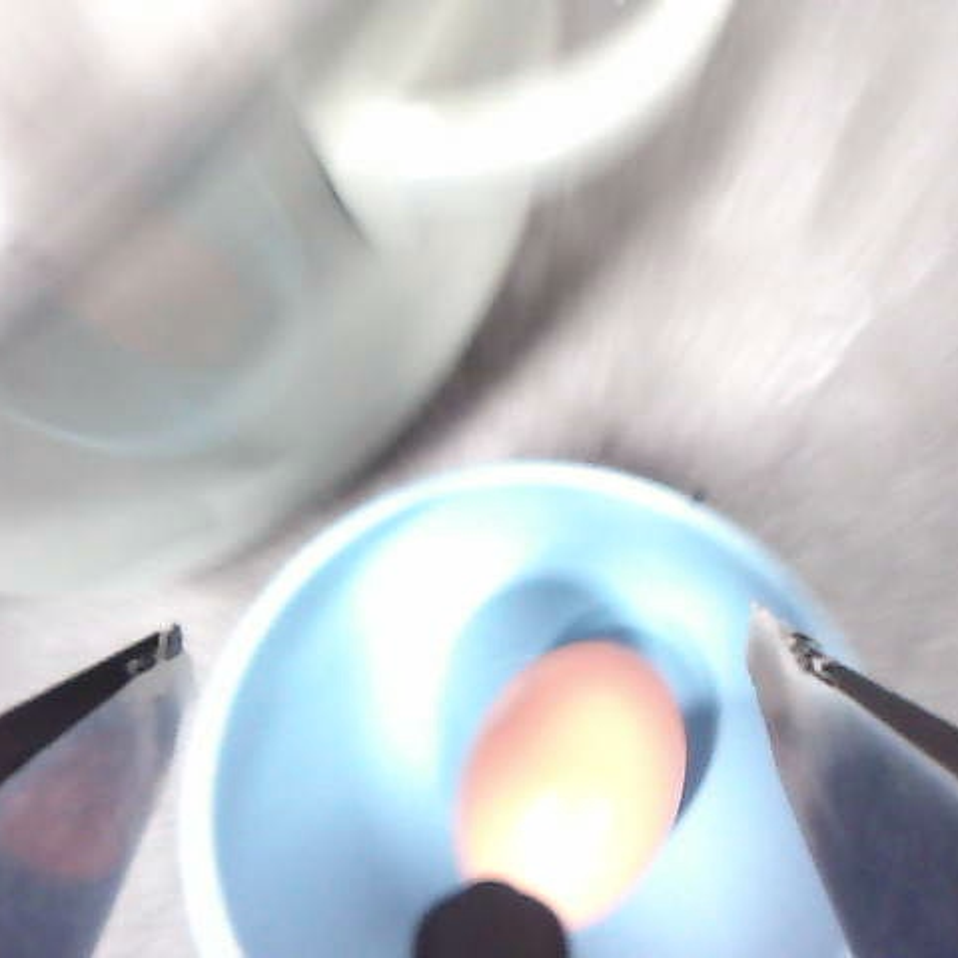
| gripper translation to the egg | Right 0.7 inches, down 1.7 inches, forward 0.7 inches. |
